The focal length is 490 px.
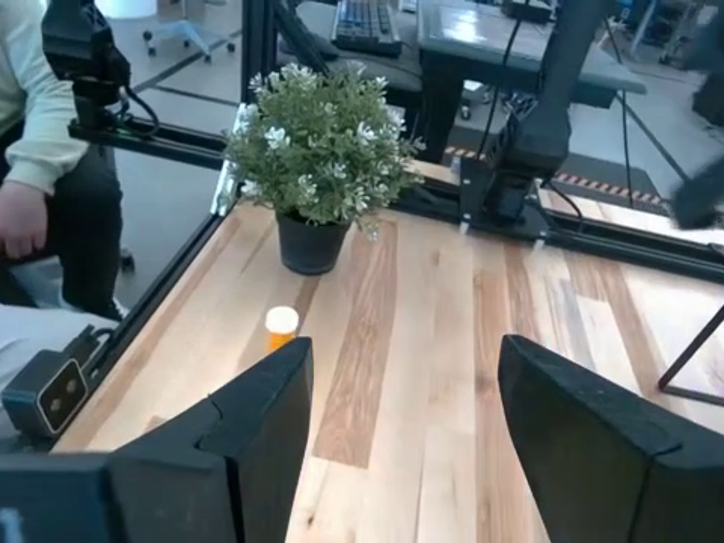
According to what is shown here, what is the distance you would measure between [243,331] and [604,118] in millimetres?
4534

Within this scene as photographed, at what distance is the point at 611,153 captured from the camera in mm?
3550

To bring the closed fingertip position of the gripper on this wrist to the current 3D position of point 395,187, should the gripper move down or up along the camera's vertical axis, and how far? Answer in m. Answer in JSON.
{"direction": "up", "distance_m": 0.103}

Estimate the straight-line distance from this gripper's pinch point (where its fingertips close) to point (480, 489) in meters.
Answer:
0.328

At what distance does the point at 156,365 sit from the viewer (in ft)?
1.411

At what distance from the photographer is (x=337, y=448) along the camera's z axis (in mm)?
395

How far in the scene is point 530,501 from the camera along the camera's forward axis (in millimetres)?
385

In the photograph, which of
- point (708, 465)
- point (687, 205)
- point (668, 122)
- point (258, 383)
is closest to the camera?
point (708, 465)

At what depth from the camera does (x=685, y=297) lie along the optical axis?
2.126 ft

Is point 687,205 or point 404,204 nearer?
point 687,205

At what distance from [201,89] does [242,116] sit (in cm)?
309.1

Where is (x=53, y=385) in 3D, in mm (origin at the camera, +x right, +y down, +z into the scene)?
(-219, 81, 343)

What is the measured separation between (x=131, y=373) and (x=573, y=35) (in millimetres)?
578

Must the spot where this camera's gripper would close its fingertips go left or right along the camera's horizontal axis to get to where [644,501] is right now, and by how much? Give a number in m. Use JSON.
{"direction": "right", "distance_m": 0.024}

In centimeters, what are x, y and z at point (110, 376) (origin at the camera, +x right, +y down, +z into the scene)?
(-21.5, 9.0, 41.4)

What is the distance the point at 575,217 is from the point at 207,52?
3735 millimetres

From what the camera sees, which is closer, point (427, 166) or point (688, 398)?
point (688, 398)

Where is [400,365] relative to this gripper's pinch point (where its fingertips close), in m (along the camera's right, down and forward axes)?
(0.027, 0.073, 0.368)

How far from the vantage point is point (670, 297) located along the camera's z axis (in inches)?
25.28

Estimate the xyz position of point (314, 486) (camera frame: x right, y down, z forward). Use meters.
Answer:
(-0.036, 0.162, 0.367)

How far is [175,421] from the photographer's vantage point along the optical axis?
66 millimetres

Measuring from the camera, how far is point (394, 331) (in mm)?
514

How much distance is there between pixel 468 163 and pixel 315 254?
39.2 cm

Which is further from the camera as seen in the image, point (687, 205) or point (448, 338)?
point (448, 338)

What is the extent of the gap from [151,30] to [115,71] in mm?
3956

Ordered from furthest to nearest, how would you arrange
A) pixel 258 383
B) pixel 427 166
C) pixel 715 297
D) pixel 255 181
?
pixel 427 166 > pixel 715 297 > pixel 255 181 > pixel 258 383

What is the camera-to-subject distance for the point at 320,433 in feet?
1.326
